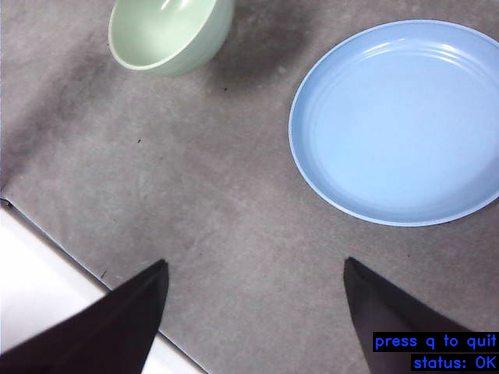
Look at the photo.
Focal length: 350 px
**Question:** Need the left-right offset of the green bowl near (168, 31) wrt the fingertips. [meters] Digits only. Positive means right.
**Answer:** -0.10

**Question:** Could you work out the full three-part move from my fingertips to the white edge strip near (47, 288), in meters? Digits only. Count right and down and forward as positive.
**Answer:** (-0.23, 0.18, 0.22)

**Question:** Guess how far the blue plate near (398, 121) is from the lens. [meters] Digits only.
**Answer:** 0.33

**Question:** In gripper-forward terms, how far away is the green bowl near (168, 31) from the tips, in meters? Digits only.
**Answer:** 0.33

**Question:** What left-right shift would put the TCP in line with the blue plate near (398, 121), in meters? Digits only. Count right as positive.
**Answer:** 0.13

